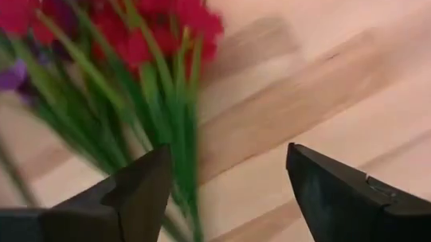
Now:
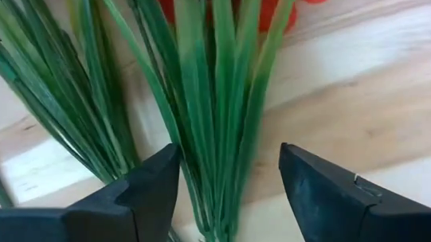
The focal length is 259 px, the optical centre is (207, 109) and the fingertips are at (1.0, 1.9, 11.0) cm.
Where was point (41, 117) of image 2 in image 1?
[69, 142]
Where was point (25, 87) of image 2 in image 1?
[59, 125]
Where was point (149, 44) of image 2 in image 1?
[125, 95]
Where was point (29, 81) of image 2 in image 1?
[62, 120]
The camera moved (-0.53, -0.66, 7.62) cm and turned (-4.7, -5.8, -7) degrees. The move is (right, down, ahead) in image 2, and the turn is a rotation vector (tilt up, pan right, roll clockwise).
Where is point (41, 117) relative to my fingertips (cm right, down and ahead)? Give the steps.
Match in image 1: (69, 142)
Lens distortion: small
With the camera's turn undone = (69, 142) rotated by (4.7, 5.8, 7) degrees = (100, 105)
Disparity in x = 100 - 41 = 59 px
Pixels from centre = 100 - 207 = -107 px
Depth = (focal length × move right - pixels from centre × move ahead) / disparity = (259 × (-0.53) - (-107) × 7.62) / 59 = (-137.27 - (-815.34)) / 59 = 678.07 / 59 = 11.5 cm
Right of the camera = (x - centre x) × depth / focal length = (41 - 207) × 11.5 / 259 = -7.4 cm
Down from the camera = (y - centre y) × depth / focal length = (117 - 109) × 11.5 / 259 = 0.4 cm
Offset = (right, down, depth) - fingertips = (-7.4, 0.4, 11.5) - (1.0, 1.9, 11.0) = (-8.4, -1.5, 0.5) cm
Is that point where the fingertips would close? no
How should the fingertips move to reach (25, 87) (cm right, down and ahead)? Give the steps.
Match in image 1: (59, 125)
Lens distortion: small
With the camera's turn undone = (59, 125) rotated by (4.7, 5.8, 7) degrees = (92, 88)
Disparity in x = 92 - 25 = 67 px
Pixels from centre = 92 - 207 = -115 px
Depth = (focal length × move right - pixels from centre × move ahead) / disparity = (259 × (-0.53) - (-115) × 7.62) / 67 = (-137.27 - (-876.3)) / 67 = 739.03 / 67 = 11.0 cm
Right of the camera = (x - centre x) × depth / focal length = (25 - 207) × 11.0 / 259 = -7.7 cm
Down from the camera = (y - centre y) × depth / focal length = (87 - 109) × 11.0 / 259 = -0.9 cm
Offset = (right, down, depth) - fingertips = (-7.7, -0.9, 11.0) - (1.0, 1.9, 11.0) = (-8.7, -2.8, 0.0) cm
Is that point where the fingertips would close? no
